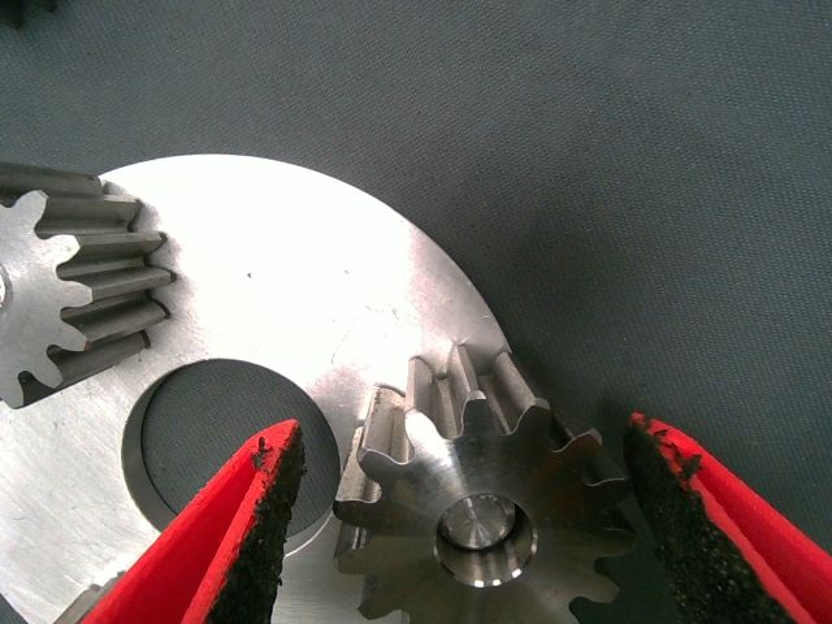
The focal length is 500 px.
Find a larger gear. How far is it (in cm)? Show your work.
Position in the image: (469, 510)
Opposite edges: (341, 484), (627, 484)
Apparent size = 627 − 341 = 286 px
True size ≈ 4.9 cm
Depth = focal length × true size ÷ apparent size = 500 × 4.9 ÷ 286 = 8.6 cm
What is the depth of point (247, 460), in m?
0.076
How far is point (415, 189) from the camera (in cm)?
11.0
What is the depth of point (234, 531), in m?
0.065
